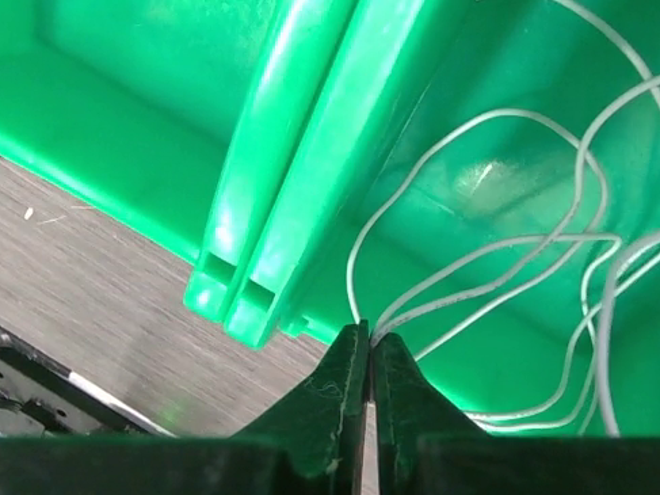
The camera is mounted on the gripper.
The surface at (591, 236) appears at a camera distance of 17 centimetres.
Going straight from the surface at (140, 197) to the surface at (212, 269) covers 6 centimetres.
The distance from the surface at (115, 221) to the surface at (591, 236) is 18 centimetres.
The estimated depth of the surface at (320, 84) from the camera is 9 centimetres.
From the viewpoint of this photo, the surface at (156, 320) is 28 centimetres away.
